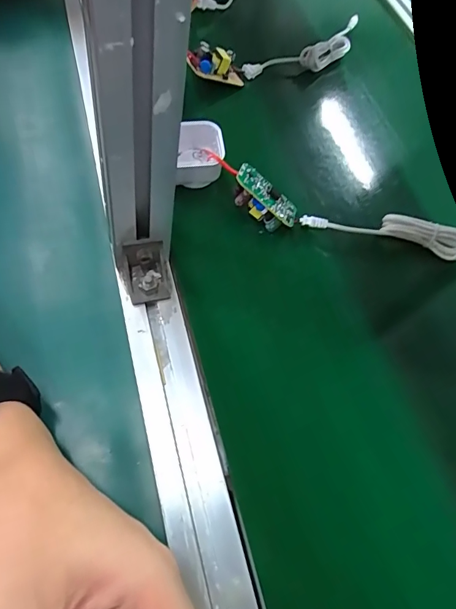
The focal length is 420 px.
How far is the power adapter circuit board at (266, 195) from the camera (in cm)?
35.6
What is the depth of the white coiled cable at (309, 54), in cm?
49.8
